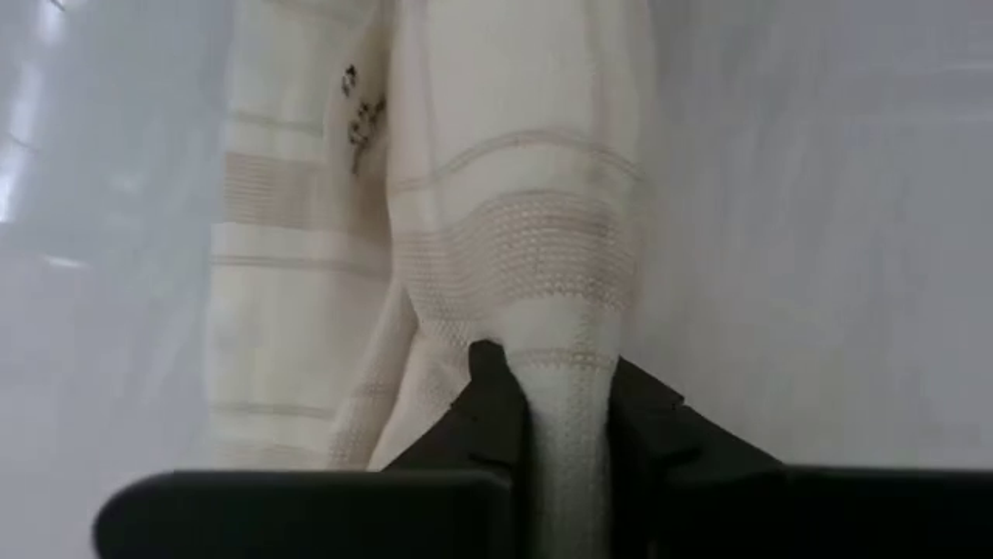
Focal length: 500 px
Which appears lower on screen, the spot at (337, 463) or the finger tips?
The spot at (337, 463) is lower in the image.
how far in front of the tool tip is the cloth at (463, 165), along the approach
Approximately 1.7 centimetres.
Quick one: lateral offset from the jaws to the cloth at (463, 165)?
Roughly 1.8 centimetres left.
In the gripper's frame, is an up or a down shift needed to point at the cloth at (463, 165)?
The gripper should go up.
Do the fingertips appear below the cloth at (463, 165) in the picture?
Yes.
